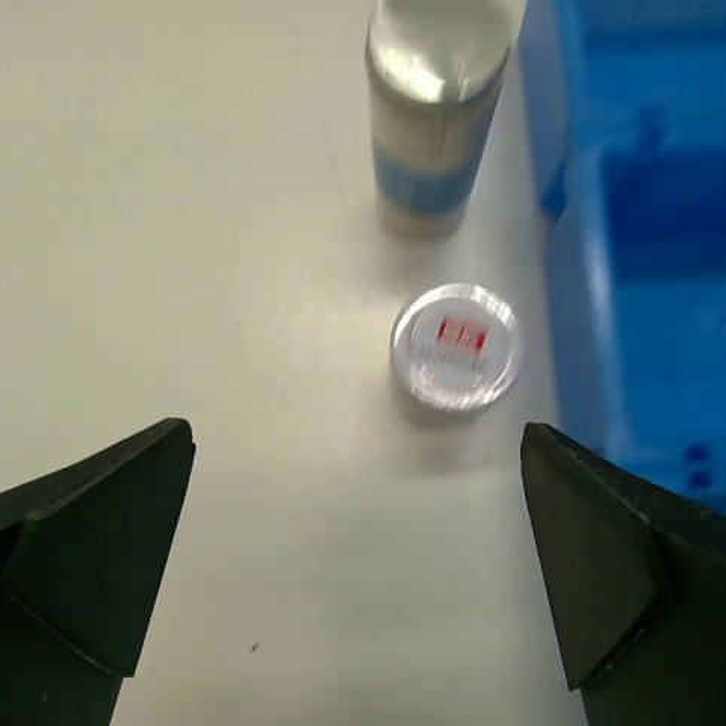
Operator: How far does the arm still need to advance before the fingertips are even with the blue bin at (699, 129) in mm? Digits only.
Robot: 170
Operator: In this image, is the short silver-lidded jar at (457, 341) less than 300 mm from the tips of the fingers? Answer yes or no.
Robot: yes
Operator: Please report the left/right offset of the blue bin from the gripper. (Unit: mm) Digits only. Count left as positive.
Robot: -150
